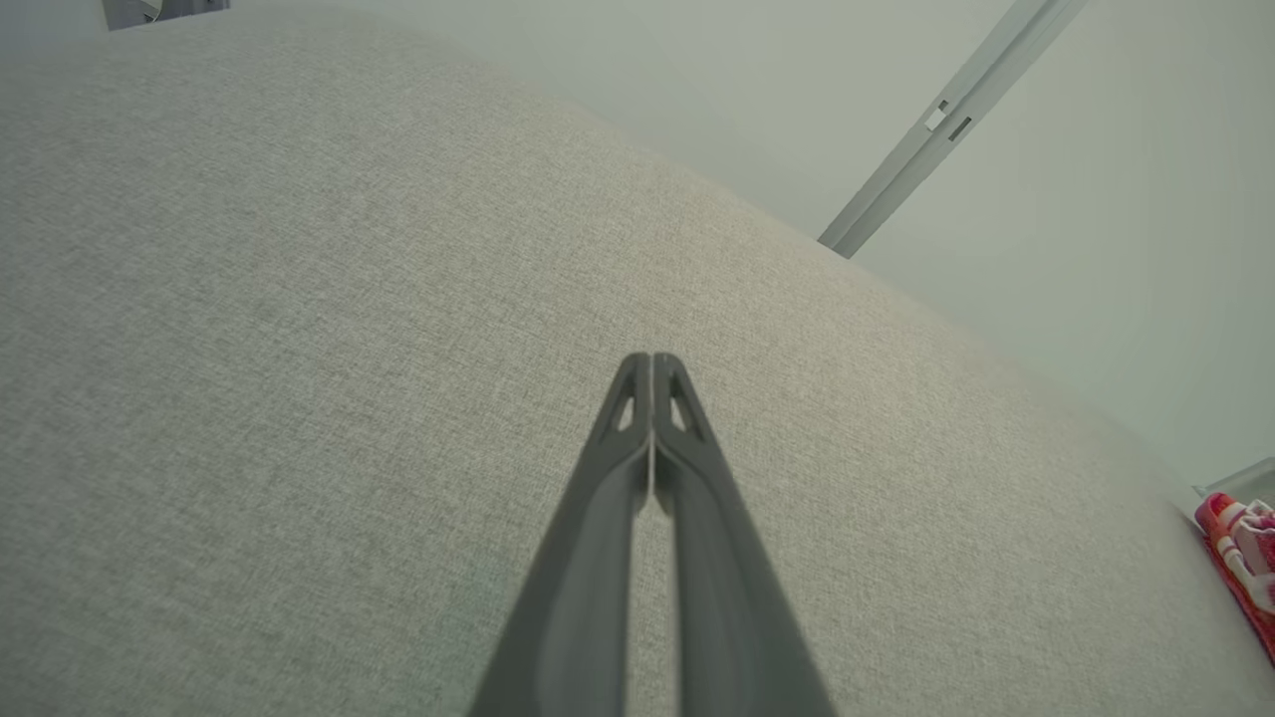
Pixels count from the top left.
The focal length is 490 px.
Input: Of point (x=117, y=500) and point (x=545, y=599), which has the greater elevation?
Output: point (x=545, y=599)
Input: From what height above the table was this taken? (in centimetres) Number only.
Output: 16.7
